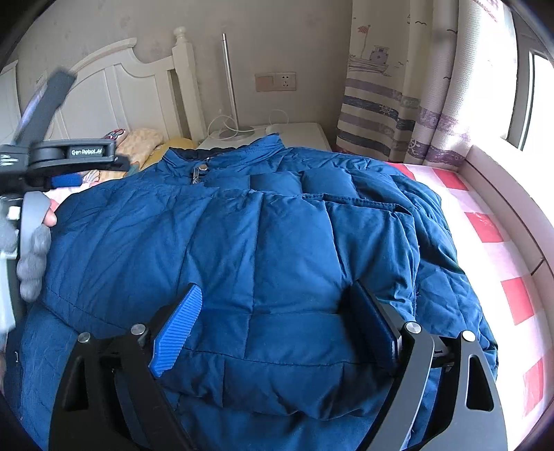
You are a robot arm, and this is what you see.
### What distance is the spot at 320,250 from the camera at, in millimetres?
Roughly 115 millimetres from the viewpoint.

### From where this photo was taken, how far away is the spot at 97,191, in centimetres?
The camera is 19.6 centimetres from the spot at 97,191.

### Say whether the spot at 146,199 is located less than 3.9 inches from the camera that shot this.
No

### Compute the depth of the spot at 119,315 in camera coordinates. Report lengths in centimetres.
It's roughly 9.8 centimetres from the lens.

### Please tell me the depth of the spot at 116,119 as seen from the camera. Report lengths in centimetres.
Roughly 81.2 centimetres from the viewpoint.

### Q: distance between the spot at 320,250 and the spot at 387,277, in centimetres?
Just about 4.0 centimetres.

